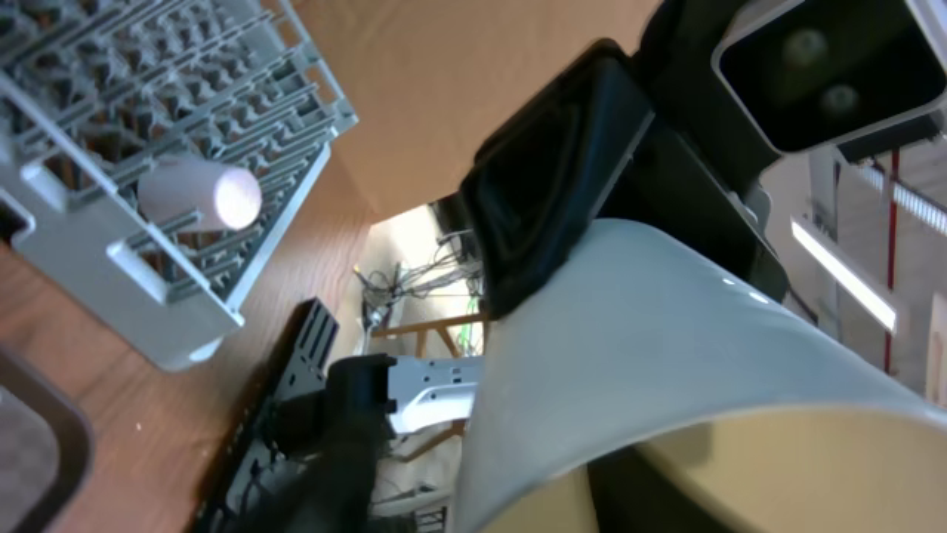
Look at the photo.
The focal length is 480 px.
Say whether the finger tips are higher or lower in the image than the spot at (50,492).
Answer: Higher.
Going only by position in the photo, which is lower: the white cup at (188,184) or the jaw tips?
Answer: The jaw tips.
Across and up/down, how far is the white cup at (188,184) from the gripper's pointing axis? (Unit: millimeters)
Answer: 259 millimeters to the left; 50 millimeters down.
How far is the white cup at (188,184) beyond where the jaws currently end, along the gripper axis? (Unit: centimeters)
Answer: 34.6 centimeters.
